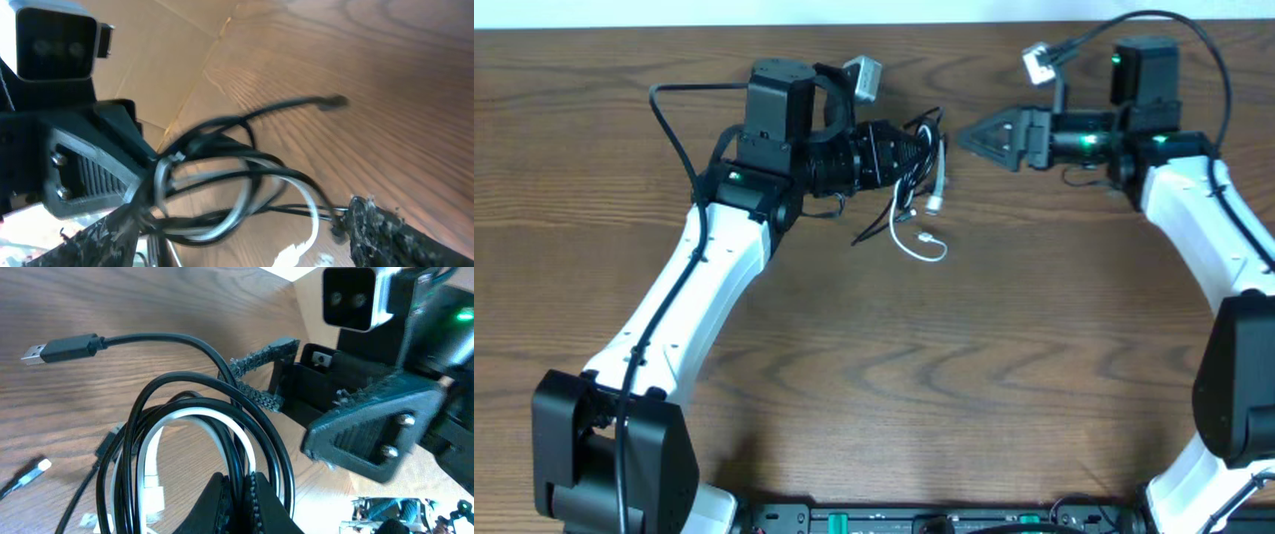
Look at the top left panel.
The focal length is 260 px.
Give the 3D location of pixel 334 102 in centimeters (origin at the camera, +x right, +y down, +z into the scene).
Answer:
(13.8, -4.4, 36.2)

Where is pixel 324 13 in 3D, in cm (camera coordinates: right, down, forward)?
(15.7, -21.5, 45.5)

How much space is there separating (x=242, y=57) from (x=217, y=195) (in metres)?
0.360

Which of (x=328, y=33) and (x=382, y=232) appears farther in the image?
(x=328, y=33)

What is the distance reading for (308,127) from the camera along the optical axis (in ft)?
1.262

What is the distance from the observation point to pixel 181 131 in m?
0.841

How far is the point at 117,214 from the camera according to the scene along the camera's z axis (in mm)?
78

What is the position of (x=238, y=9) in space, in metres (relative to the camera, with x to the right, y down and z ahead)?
(0.006, -0.408, 0.835)

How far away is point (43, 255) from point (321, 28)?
0.487 metres

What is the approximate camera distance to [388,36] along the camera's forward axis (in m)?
0.329

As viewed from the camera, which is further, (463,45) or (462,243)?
(463,45)

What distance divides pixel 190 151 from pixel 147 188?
0.029 meters

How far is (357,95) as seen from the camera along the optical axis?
0.333m

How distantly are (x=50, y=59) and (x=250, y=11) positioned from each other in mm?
703

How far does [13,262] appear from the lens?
101.2cm

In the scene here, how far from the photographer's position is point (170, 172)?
129 millimetres

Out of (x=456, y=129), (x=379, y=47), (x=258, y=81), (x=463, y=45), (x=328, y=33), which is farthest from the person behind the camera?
(x=258, y=81)

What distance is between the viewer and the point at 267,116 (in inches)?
19.03

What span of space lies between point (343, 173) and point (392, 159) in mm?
58

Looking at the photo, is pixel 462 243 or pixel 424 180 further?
pixel 424 180

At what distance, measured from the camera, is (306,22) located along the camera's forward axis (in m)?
0.492

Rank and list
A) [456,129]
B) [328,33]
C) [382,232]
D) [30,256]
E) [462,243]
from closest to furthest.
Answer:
[382,232]
[462,243]
[456,129]
[328,33]
[30,256]

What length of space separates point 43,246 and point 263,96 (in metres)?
1.121
